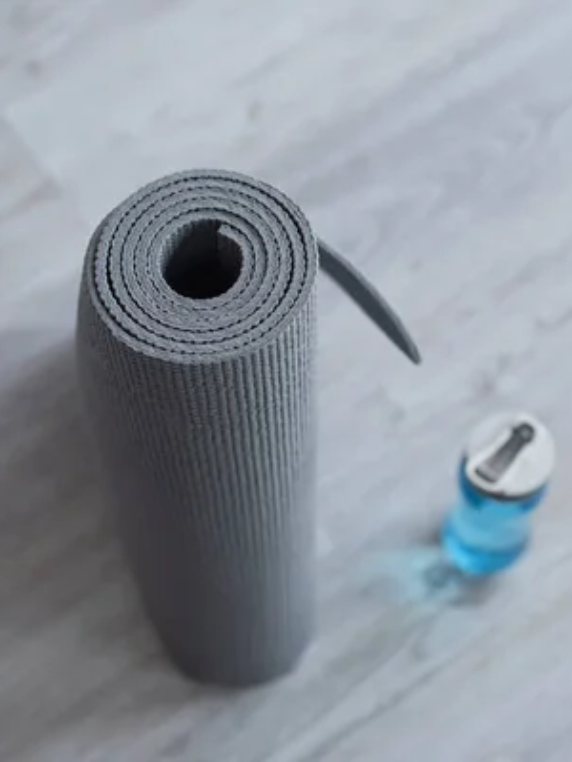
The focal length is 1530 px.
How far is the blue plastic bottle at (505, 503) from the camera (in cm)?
122.5
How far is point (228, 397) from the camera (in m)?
0.82
